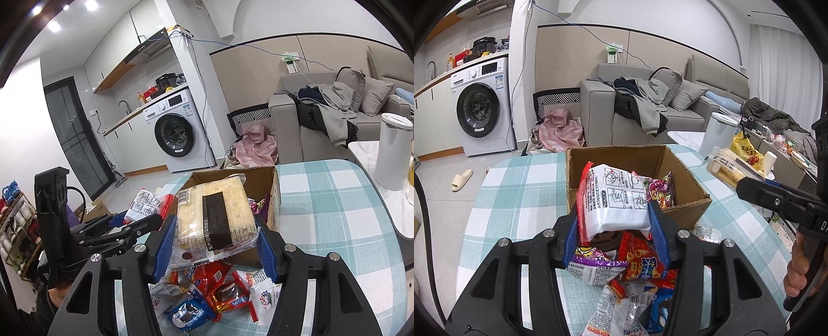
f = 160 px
Operator: Guess how far the cracker pack at 215,219 is from the lens. (in feet) Number only.
Robot: 0.4
Operator: How far into the scene is point 225,128, counting from the camera? (in feet) Number only.
Robot: 5.9
Operator: Which is more close to camera, point 209,88 or point 202,279?
Robot: point 202,279
Operator: how far is it point 274,287 to the cracker pack at 215,219
(in feet) Number only.
Robot: 0.5
Operator: depth of point 198,107
(in feet) Number only.
Robot: 5.0
Operator: From the camera, how far is point 124,198? (in feet) Number only.
Robot: 6.5
Operator: Okay, point 231,109 versus point 274,287: which one's closer to the camera?
Robot: point 274,287
